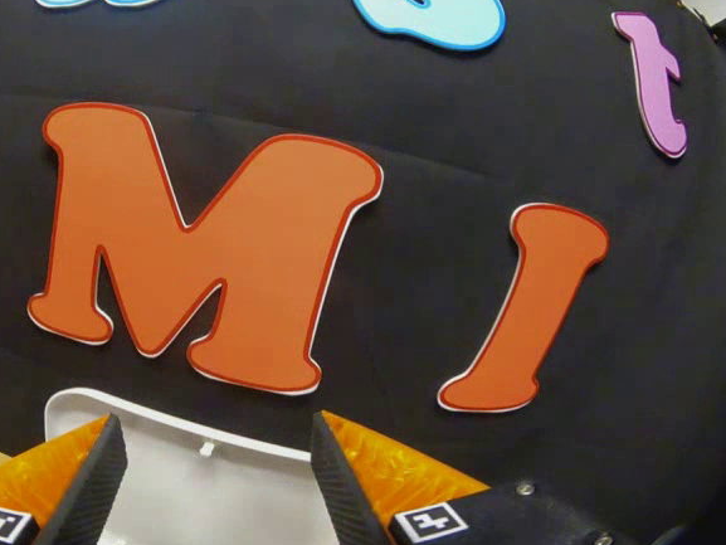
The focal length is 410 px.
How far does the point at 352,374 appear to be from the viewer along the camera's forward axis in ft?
1.408

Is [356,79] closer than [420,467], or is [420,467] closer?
[420,467]

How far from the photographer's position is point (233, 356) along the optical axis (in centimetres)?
39.6

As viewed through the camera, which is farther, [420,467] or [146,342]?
[146,342]

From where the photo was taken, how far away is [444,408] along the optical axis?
18.17 inches

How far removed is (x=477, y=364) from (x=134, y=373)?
15.49 inches

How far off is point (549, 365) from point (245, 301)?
385 millimetres

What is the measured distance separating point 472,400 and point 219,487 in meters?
0.369

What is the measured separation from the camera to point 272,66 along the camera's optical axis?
13.23 inches

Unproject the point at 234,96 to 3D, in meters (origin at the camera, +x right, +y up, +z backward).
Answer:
(-0.111, 0.192, -0.336)

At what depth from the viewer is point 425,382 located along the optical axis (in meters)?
0.446

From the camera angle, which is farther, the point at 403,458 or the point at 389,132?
the point at 389,132

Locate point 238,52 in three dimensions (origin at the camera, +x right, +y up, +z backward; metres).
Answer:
(-0.104, 0.246, -0.327)

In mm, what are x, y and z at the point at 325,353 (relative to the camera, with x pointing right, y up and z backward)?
(-36, -95, -415)

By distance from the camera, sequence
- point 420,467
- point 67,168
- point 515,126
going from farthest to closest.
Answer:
1. point 515,126
2. point 67,168
3. point 420,467

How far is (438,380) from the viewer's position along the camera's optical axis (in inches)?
17.64

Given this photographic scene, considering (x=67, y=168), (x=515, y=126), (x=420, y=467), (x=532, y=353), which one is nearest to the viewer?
(x=420, y=467)

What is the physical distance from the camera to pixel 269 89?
0.341 meters

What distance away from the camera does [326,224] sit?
0.375 meters

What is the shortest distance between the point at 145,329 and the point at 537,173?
0.463 metres

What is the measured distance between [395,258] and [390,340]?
0.323 ft

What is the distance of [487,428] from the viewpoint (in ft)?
1.586

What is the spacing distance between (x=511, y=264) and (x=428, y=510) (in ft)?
1.227
